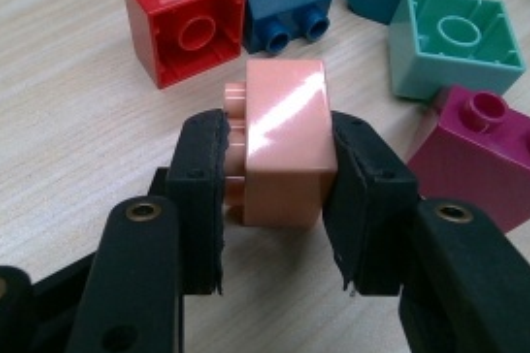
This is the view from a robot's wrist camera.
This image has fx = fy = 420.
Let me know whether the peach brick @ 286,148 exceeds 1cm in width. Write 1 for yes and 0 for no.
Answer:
1
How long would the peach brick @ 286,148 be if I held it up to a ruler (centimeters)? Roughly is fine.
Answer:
4cm
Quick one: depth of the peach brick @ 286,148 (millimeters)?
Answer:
86mm
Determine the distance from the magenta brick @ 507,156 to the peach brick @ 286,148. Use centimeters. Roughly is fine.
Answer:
5cm
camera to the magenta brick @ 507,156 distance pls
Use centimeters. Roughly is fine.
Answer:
9cm
